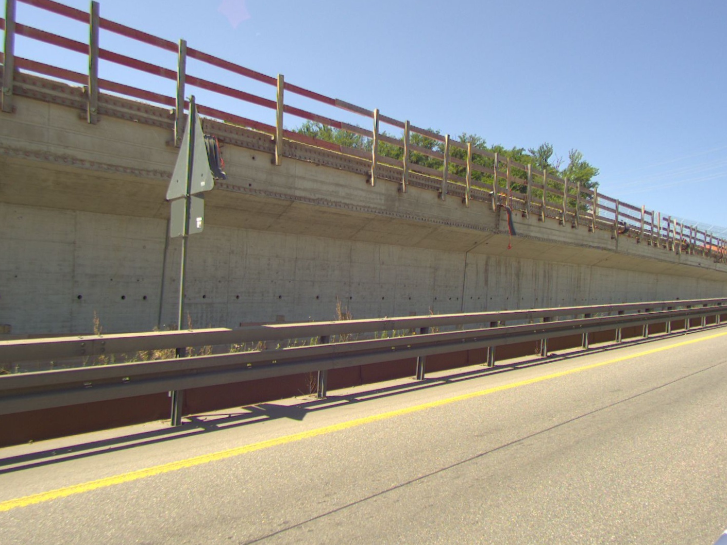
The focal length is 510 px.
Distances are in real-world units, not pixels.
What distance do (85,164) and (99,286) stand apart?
7.28ft

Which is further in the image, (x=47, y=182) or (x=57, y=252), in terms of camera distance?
(x=57, y=252)

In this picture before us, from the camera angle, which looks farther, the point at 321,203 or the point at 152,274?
the point at 321,203

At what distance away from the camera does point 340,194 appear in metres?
11.4

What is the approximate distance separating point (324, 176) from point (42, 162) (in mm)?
5415

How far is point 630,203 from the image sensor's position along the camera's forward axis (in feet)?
77.0

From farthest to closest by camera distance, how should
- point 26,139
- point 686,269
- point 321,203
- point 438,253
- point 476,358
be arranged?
1. point 686,269
2. point 438,253
3. point 321,203
4. point 476,358
5. point 26,139

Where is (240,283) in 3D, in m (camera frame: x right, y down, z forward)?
(-2.65, 0.23, 10.81)

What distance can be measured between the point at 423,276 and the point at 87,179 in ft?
31.4

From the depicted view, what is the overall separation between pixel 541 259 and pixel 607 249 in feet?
12.8

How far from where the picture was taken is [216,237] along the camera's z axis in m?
10.4

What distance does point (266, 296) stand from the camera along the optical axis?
11.3 m

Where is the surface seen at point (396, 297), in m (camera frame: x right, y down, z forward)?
(0.89, 0.68, 14.33)

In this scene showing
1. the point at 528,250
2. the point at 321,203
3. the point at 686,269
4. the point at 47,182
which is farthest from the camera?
the point at 686,269

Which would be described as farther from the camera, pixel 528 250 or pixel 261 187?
pixel 528 250

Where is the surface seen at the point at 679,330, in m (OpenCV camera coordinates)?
(9.73, 1.74, 16.44)

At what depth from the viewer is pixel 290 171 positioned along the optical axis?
10373 mm

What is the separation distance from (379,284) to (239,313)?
431 cm

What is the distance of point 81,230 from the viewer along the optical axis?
8583mm

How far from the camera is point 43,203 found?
318 inches

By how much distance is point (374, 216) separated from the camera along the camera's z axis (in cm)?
1230

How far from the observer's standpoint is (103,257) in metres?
8.84

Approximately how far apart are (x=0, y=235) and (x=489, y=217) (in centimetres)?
1236
